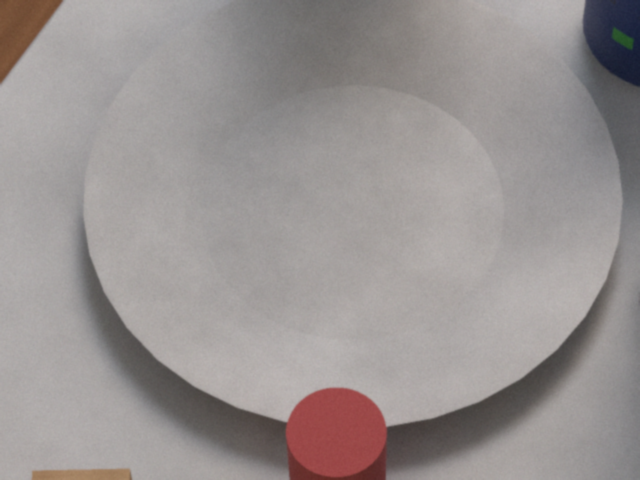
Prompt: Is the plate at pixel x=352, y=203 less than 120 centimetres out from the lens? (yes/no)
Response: Yes.

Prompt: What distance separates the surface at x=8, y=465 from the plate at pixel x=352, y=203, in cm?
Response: Roughly 16.6 centimetres.

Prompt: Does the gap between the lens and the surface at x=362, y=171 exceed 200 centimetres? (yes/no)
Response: No.

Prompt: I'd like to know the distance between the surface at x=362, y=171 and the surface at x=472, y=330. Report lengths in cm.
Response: Roughly 8.5 centimetres.

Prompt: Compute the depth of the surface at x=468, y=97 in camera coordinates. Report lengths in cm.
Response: Roughly 87.4 centimetres.

